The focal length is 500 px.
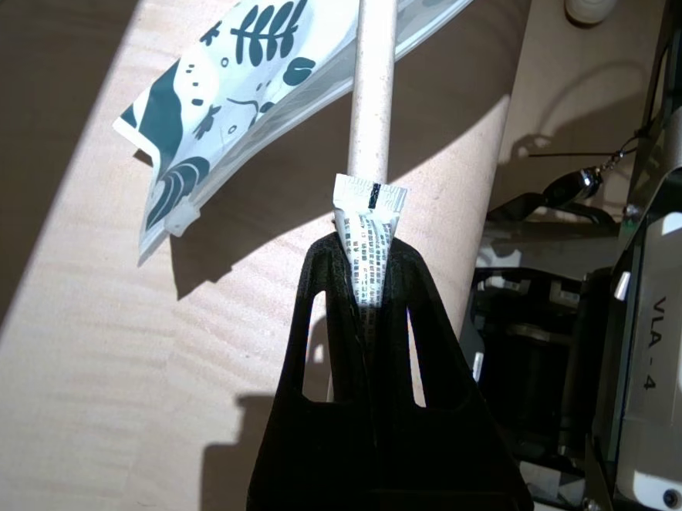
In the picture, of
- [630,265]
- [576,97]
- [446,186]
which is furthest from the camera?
[576,97]

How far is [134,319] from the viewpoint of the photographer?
0.745 feet

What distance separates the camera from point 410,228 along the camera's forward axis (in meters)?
0.247

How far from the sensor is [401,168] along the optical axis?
0.835ft

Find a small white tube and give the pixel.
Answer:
(371,99)

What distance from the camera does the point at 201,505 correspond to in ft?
0.690

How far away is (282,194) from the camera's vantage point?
24.6 centimetres

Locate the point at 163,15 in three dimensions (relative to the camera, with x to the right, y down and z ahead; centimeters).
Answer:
(-9.6, -12.8, 26.7)

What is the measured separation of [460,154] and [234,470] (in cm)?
18.7

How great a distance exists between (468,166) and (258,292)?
124mm

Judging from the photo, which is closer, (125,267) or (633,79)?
(125,267)

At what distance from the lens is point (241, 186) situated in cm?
24.6

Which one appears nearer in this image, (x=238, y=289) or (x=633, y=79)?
(x=238, y=289)

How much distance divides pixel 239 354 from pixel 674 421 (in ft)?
0.832

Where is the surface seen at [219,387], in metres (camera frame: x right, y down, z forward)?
(-0.055, 0.060, 0.222)

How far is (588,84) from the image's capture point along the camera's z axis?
3.640 ft

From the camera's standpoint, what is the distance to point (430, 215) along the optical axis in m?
0.250

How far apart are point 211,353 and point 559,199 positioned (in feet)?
1.369
